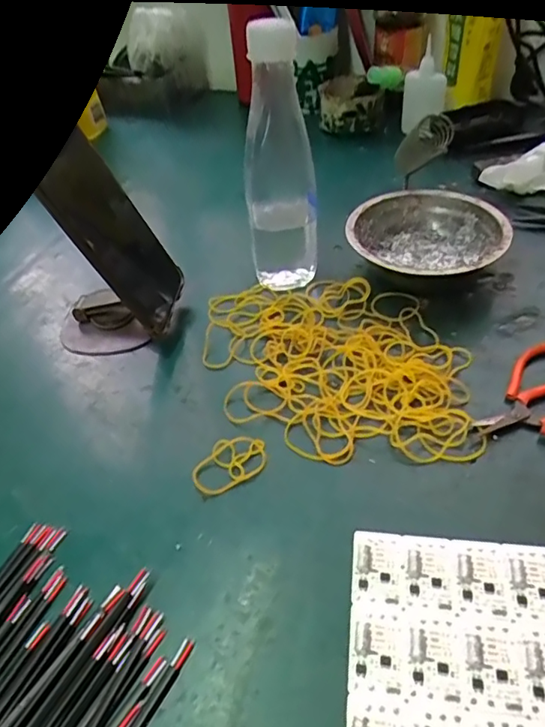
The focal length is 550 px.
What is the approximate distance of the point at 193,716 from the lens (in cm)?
24.4

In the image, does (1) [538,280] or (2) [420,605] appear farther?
(1) [538,280]

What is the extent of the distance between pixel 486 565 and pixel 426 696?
2.88 inches

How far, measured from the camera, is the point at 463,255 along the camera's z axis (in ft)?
1.48

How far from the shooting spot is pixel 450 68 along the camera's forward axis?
59.9 centimetres

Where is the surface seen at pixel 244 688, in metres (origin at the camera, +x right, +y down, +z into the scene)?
(-0.013, 0.150, 0.251)

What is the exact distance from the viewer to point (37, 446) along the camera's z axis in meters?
0.37

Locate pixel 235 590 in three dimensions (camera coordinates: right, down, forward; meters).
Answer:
(-0.020, 0.118, 0.285)

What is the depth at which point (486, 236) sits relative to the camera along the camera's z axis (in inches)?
17.41

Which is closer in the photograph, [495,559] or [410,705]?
[410,705]

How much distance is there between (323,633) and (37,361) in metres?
0.29

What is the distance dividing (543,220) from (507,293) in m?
0.09

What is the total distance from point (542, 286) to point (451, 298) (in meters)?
0.07

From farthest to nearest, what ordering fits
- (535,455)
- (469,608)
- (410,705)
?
(535,455)
(469,608)
(410,705)

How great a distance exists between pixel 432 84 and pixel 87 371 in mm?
467

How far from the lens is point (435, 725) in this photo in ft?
0.77

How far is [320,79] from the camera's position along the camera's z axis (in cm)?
67.4

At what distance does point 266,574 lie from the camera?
28.9 cm

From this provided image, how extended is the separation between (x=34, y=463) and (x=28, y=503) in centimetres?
3.2

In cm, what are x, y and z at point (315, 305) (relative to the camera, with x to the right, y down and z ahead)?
(3.4, -4.7, 44.0)

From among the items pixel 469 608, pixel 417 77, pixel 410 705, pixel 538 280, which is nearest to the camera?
pixel 410 705

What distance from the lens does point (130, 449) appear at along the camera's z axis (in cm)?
35.7

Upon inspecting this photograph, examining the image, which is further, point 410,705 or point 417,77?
point 417,77
